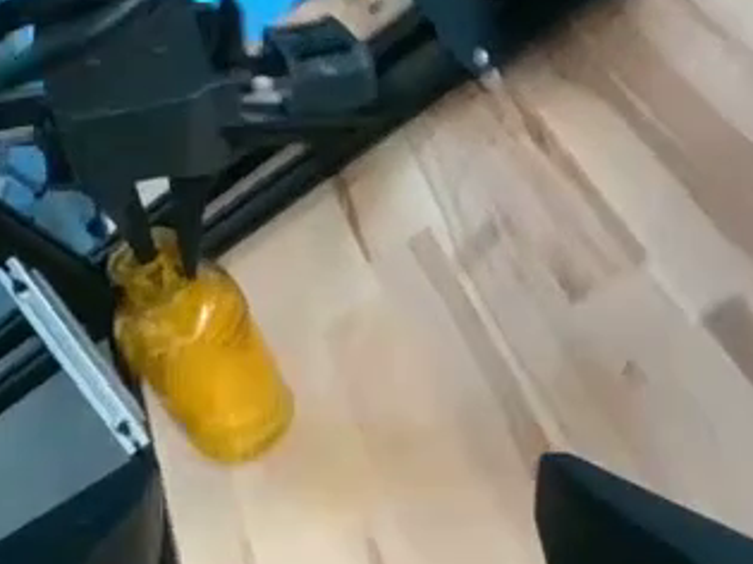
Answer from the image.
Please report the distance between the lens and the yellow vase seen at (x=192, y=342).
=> About 35.5 centimeters
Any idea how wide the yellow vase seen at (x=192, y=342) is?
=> About 5.7 centimeters
